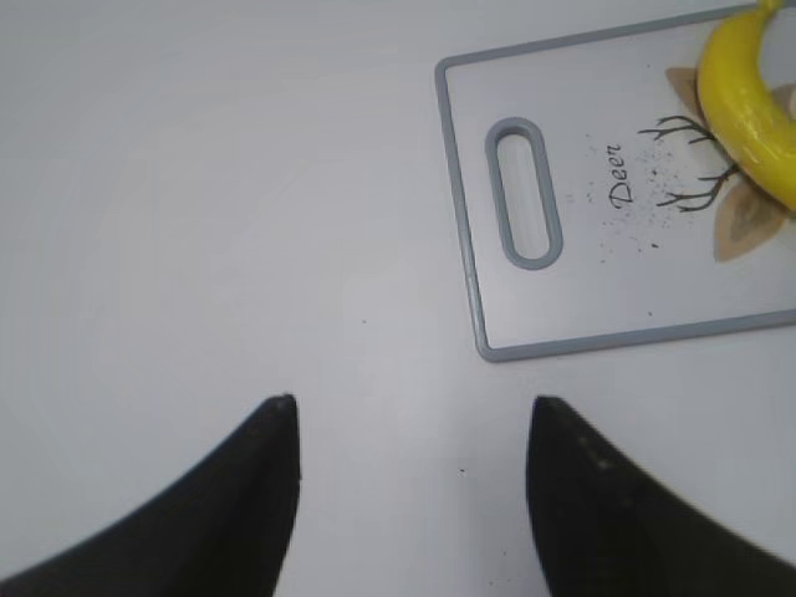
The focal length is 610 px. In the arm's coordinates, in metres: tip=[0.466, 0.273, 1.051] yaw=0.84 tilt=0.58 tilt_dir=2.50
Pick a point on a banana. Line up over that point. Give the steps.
Banana: at (753, 129)
Spot straight below the gripper: (432, 424)
Offset right in the picture: about 0.200 m
Offset up in the picture: about 0.180 m
Picture right, in the arm's axes = (cos(yaw), sin(yaw)) = (cos(0.84), sin(0.84)) = (0.667, 0.745)
Picture up, in the arm's axes = (-sin(yaw), cos(yaw)) = (-0.745, 0.667)
Move = offset right * picture right + offset up * picture up = 0.200 * (0.667, 0.745) + 0.180 * (-0.745, 0.667) = (-0.001, 0.269) m
Goal = tip + move = (0.466, 0.273) + (-0.001, 0.269) = (0.465, 0.542) m
Distance to move = sqrt((-0.001)^2 + 0.269^2) = 0.269 m
Lined up to begin with (within 0.02 m)? 0.269 >= 0.02, so no
